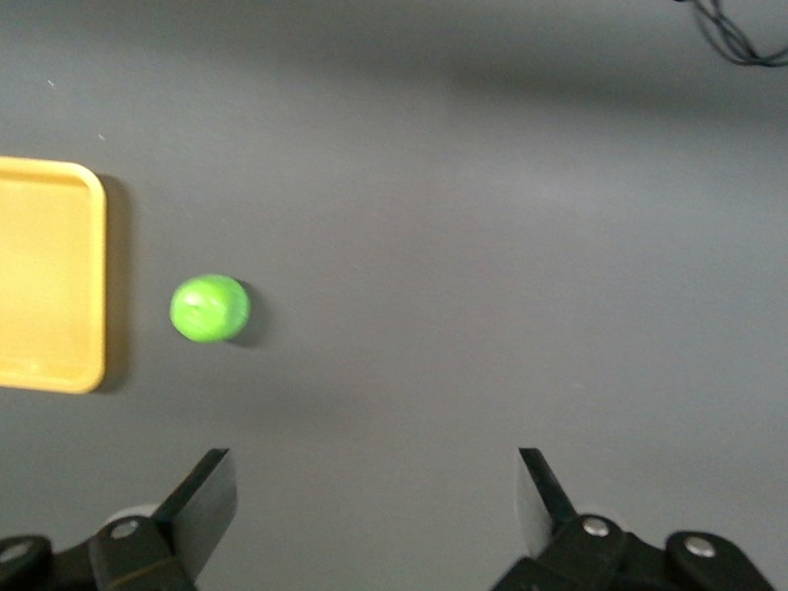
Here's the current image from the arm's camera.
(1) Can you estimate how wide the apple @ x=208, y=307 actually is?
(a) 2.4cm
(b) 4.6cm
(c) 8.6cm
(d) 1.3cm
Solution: (c)
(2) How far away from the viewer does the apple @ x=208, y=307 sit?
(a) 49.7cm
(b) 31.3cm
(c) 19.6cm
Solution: (a)
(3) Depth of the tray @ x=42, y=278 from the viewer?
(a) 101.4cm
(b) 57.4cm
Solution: (b)
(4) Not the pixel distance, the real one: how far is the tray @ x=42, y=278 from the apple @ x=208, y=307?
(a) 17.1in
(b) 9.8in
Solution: (b)
